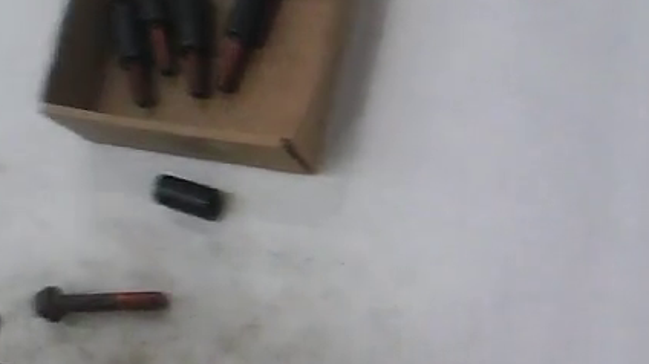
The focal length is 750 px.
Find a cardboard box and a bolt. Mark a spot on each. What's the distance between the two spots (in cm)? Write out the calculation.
Cardboard box: at (175, 132), depth ≈ 38.8 cm
Bolt: at (104, 305), depth ≈ 40.9 cm
Difference across the image ≈ 9.9 cm
Depth difference = 40.9 - 38.8 = 2.1 cm
Straight-line distance = √(difference across the image² + depth difference²) = √(9.9² + 2.1²) = 10.1 cm
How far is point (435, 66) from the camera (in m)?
0.394
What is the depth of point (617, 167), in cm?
35.2
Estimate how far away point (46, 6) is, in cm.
48.7
